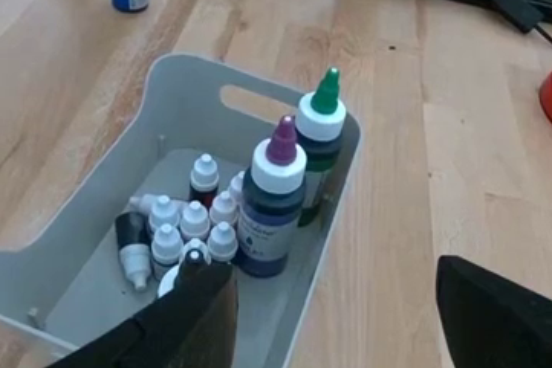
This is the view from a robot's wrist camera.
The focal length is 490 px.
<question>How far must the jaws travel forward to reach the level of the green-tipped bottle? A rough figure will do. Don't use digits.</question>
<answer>One hundred seventy-one millimetres</answer>
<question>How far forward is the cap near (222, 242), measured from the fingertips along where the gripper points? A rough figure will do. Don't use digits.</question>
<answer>One hundred fifty-seven millimetres</answer>
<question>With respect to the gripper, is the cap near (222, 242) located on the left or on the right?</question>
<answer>Left</answer>
